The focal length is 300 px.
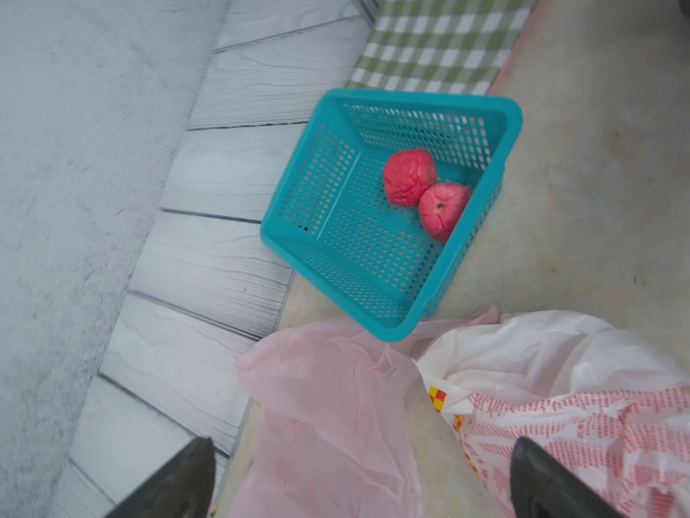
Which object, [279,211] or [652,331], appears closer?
[652,331]

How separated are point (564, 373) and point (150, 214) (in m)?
0.557

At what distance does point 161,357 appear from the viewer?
1.622 feet

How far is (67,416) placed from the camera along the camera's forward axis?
1.449 feet

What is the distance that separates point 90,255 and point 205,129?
0.245 m

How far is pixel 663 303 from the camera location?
260 mm

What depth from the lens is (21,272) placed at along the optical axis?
390 mm

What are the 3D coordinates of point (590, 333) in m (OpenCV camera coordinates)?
(0.180, 0.051, 0.218)

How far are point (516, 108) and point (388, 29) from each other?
372 mm

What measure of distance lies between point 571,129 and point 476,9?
0.239 metres

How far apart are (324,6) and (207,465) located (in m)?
0.680

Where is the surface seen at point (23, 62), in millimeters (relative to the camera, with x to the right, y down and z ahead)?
(-368, -210, 364)

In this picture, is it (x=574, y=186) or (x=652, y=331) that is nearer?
(x=652, y=331)

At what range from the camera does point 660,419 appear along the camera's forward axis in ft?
0.580

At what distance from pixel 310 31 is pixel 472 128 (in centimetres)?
39.4

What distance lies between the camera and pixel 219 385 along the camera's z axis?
1.762 feet

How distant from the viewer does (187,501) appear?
7.8 cm

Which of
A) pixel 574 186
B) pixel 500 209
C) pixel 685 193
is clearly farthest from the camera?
pixel 500 209

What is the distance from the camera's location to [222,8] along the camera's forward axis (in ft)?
1.633

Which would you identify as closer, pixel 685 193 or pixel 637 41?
pixel 685 193

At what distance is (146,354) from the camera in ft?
1.593

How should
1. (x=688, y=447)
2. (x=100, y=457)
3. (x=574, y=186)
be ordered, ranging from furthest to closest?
(x=100, y=457), (x=574, y=186), (x=688, y=447)

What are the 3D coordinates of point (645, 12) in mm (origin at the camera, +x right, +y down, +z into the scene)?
(324, -249, 334)
